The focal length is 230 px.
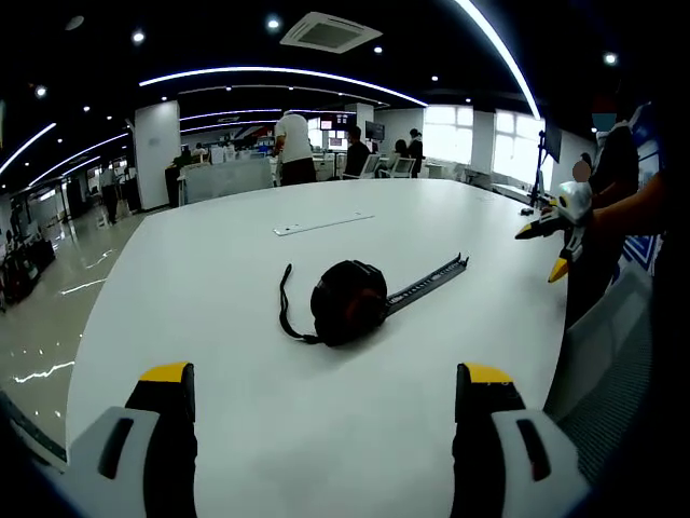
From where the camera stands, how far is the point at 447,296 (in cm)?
32.6

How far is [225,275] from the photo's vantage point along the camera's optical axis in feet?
1.20

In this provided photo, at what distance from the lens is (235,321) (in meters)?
0.27

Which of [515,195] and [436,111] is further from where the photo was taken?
[436,111]

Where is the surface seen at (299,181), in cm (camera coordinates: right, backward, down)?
(-49.2, -295.2, -110.2)

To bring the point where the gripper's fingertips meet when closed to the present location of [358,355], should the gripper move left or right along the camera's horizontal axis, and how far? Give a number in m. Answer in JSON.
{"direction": "right", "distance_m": 0.022}

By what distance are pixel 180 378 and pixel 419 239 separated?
538mm

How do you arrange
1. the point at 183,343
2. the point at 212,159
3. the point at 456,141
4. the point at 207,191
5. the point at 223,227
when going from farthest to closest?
the point at 456,141
the point at 212,159
the point at 207,191
the point at 223,227
the point at 183,343

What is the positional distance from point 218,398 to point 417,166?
4.86 meters

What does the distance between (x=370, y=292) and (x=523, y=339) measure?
24.9 centimetres

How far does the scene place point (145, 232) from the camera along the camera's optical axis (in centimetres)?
57.5

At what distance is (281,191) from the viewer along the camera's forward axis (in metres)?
0.99

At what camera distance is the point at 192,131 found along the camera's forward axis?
488.2 centimetres

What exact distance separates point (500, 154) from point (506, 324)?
602.3cm

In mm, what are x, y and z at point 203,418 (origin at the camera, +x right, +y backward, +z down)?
(-124, -150, 147)

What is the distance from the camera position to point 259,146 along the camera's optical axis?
5.45m

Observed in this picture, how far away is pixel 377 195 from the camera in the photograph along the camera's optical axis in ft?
3.03

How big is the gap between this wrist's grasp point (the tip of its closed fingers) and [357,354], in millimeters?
130

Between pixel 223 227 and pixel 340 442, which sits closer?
pixel 340 442

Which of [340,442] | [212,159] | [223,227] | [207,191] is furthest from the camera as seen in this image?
[212,159]

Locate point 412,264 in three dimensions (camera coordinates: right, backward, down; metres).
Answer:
(0.145, -0.411, 0.004)

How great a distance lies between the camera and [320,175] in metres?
3.50

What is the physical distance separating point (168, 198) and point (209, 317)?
5566mm

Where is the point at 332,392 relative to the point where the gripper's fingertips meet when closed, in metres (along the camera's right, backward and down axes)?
(-0.006, -0.079, 0.066)

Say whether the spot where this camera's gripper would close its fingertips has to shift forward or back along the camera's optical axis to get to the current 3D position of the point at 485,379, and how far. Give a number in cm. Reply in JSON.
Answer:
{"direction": "back", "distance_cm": 3.8}

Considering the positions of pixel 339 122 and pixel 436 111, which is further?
pixel 436 111

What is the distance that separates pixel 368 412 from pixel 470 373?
0.13 meters
